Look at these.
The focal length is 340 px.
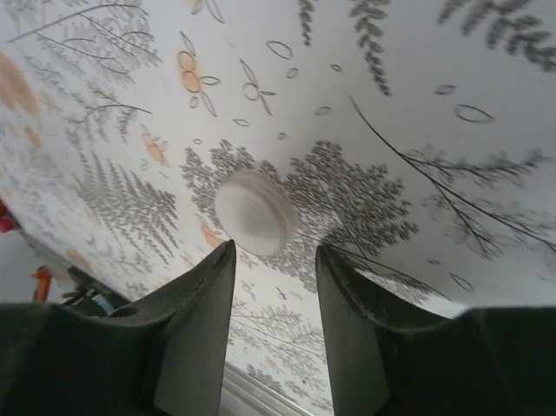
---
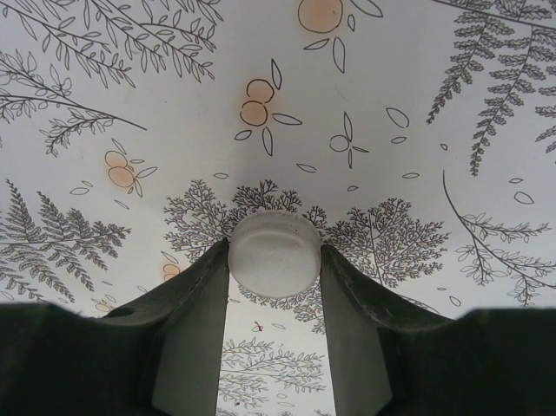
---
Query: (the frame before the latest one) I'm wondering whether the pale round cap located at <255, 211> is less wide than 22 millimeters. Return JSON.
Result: {"answer": false}
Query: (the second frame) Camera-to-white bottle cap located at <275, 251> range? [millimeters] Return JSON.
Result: {"answer_mm": 135}
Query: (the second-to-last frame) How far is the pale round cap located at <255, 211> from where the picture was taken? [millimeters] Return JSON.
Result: {"answer_mm": 151}
